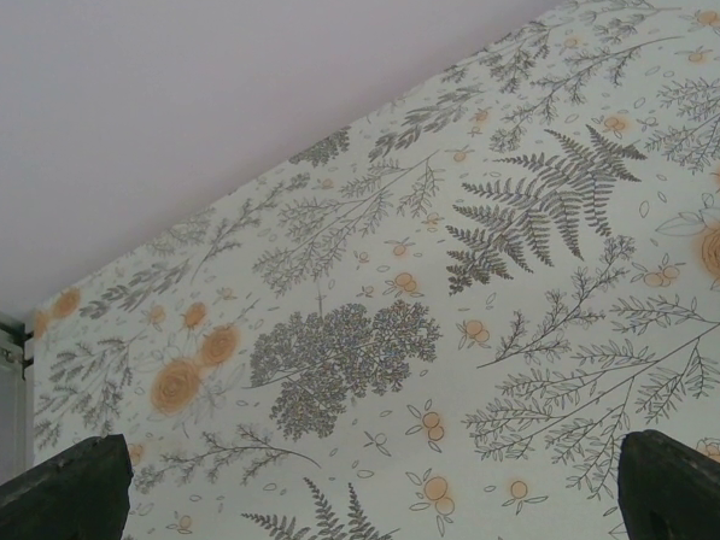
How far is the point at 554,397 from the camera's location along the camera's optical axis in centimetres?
27.9

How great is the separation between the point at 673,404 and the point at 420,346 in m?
0.137

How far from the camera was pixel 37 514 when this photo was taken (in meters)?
0.070

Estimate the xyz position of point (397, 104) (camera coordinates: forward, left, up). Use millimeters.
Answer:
(440, -31, 139)

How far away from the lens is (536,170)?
359 millimetres

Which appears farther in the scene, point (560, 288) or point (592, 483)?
point (560, 288)

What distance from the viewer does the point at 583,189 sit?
0.339 metres

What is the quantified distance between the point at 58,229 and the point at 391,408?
1.051 ft

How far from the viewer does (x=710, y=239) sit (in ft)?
0.967

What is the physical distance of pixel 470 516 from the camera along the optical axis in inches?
10.36

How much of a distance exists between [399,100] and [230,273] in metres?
0.201

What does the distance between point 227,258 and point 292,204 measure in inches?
2.65

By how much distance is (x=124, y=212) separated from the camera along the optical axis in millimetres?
446

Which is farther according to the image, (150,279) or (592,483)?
(150,279)

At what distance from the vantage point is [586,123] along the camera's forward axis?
0.365 meters

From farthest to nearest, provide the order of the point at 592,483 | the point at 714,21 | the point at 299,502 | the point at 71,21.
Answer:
the point at 714,21, the point at 71,21, the point at 299,502, the point at 592,483

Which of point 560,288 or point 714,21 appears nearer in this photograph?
point 560,288

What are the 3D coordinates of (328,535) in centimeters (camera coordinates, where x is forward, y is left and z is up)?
(28.1, 1.7, -14.5)

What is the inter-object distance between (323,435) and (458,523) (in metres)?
0.092

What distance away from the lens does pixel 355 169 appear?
417 millimetres

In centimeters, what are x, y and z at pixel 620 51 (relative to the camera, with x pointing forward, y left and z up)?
(38.8, -19.5, 16.4)

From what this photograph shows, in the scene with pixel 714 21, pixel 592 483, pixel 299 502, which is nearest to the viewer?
pixel 592 483

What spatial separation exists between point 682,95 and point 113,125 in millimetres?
406
